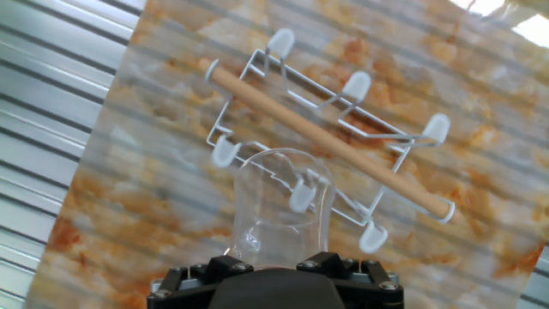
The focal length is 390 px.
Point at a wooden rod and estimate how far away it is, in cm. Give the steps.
Pixel: (250, 95)
Endpoints: (211, 72), (447, 214)
Span in the image = √((447 - 211)² + (214 - 72)²) = 275 px
True span ≈ 22.6 cm
Depth = focal length · true span / span in the image = 390 · 22.6 / 275 = 32.1 cm
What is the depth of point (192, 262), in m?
0.52
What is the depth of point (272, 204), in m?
0.44
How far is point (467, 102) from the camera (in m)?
0.51
